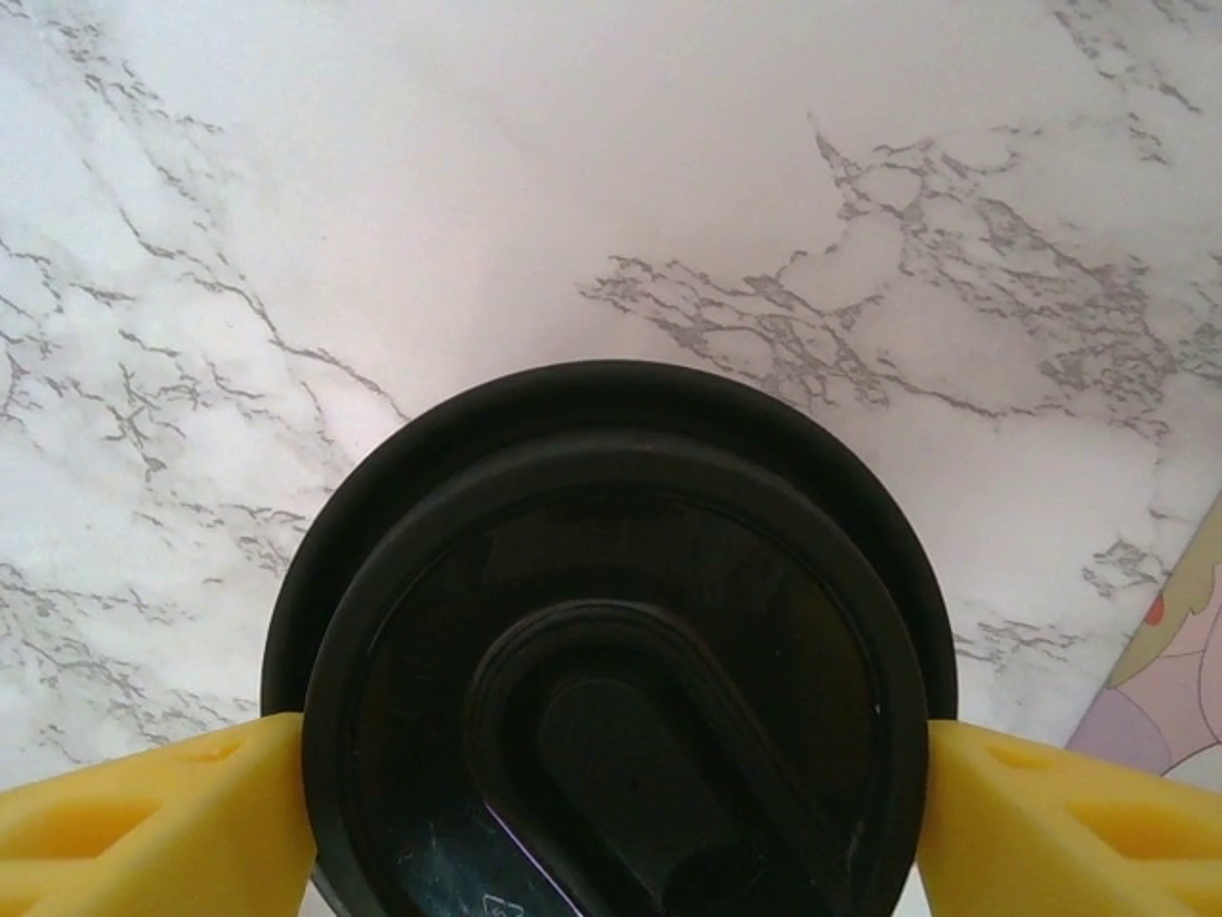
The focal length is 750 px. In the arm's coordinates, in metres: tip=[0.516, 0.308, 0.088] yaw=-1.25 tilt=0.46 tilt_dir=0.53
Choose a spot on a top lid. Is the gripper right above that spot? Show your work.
Top lid: at (629, 669)
Spot straight below the gripper: (615, 755)
Error right in the image ~ 0.003 m
Error up in the image ~ 0.012 m
Image right, in the arm's axes = (cos(yaw), sin(yaw)) = (cos(-1.25), sin(-1.25)) = (0.315, -0.949)
Image up, in the arm's axes = (-sin(yaw), cos(yaw)) = (0.949, 0.315)
Move = error right * image right + error up * image up = 0.003 * (0.315, -0.949) + 0.012 * (0.949, 0.315) = (0.012, 0.001) m
Target = tip + move = (0.516, 0.308) + (0.012, 0.001) = (0.528, 0.309) m
Length of the move = sqrt(0.012**2 + 0.001**2) = 0.012 m
Lined up (within 0.02 m)? 0.012 < 0.02, so yes
